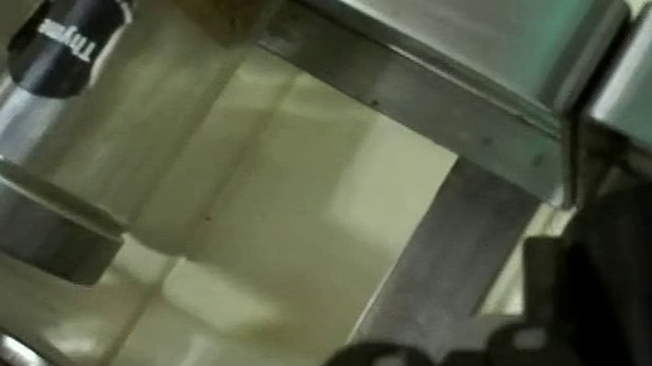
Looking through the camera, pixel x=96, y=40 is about 8.4 in away.
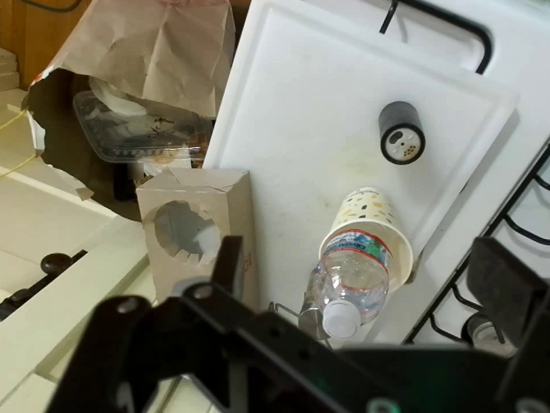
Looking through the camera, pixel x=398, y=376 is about 3.4 in away.
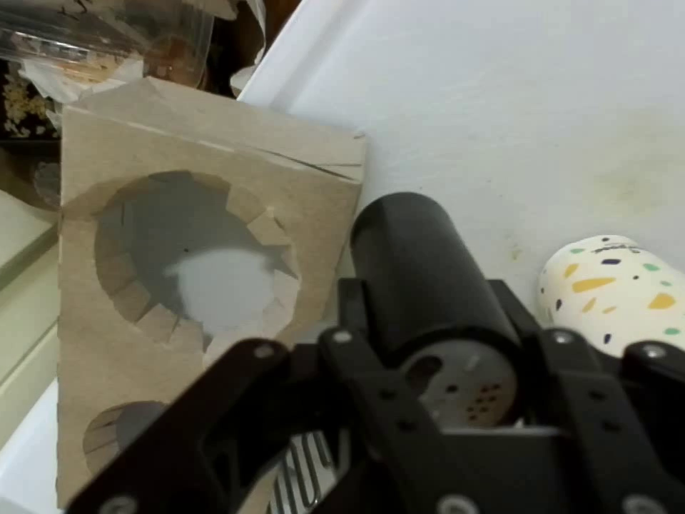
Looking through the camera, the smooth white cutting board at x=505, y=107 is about 9.8 in away.
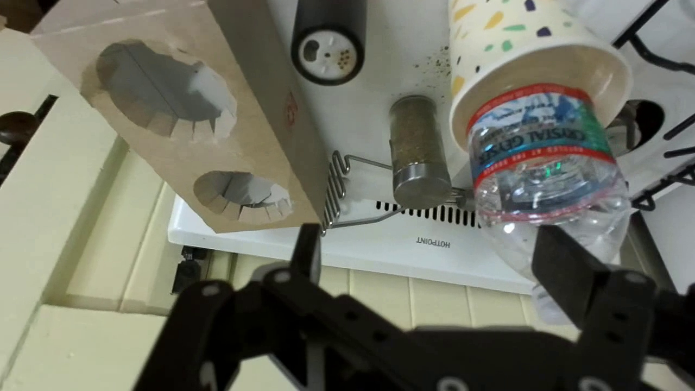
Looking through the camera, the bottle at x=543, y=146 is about 6.6 in away.
